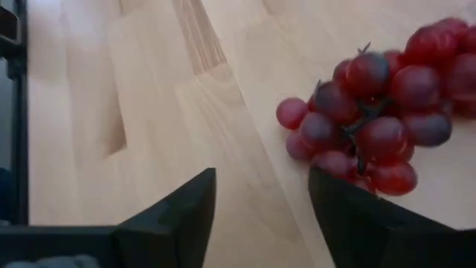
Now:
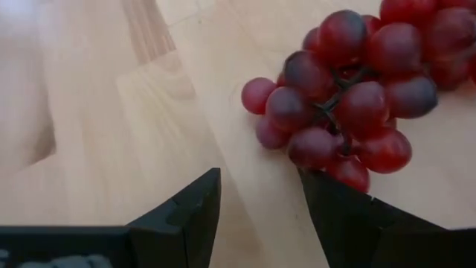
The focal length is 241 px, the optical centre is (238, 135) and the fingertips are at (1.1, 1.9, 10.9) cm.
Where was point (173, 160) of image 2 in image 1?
[225, 160]
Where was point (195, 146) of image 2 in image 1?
[244, 149]
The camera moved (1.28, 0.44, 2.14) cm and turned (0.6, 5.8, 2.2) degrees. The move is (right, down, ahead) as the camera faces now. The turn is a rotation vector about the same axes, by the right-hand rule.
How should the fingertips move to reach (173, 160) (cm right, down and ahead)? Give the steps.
In image 1: (225, 160)
Lens distortion: small
With the camera's turn undone = (225, 160) rotated by (-0.6, -5.8, -2.2) degrees = (201, 164)
Disparity in x = 201 - 173 = 28 px
Pixels from centre = 201 - 238 = -37 px
Depth = (focal length * move right - pixels from centre * move ahead) / disparity = (241 * 1.28 - (-37) * 2.14) / 28 = (308.48 - (-79.18)) / 28 = 387.66 / 28 = 13.8 cm
Right of the camera = (x - centre x) * depth / focal length = (173 - 238) * 13.8 / 241 = -3.7 cm
Down from the camera = (y - centre y) * depth / focal length = (160 - 135) * 13.8 / 241 = 1.4 cm
Offset = (right, down, depth) - fingertips = (-3.7, 1.4, 13.8) - (1.1, 1.9, 10.9) = (-4.8, -0.5, 2.9) cm
Between the fingers? no
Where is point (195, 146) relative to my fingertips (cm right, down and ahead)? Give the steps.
In image 1: (244, 149)
Lens distortion: small
With the camera's turn undone = (244, 149) rotated by (-0.6, -5.8, -2.2) degrees = (220, 152)
Disparity in x = 220 - 195 = 25 px
Pixels from centre = 220 - 238 = -18 px
Depth = (focal length * move right - pixels from centre * move ahead) / disparity = (241 * 1.28 - (-18) * 2.14) / 25 = (308.48 - (-38.52)) / 25 = 347 / 25 = 13.9 cm
Right of the camera = (x - centre x) * depth / focal length = (195 - 238) * 13.9 / 241 = -2.5 cm
Down from the camera = (y - centre y) * depth / focal length = (146 - 135) * 13.9 / 241 = 0.6 cm
Offset = (right, down, depth) - fingertips = (-2.5, 0.6, 13.9) - (1.1, 1.9, 10.9) = (-3.6, -1.3, 3.0) cm
Between the fingers? no
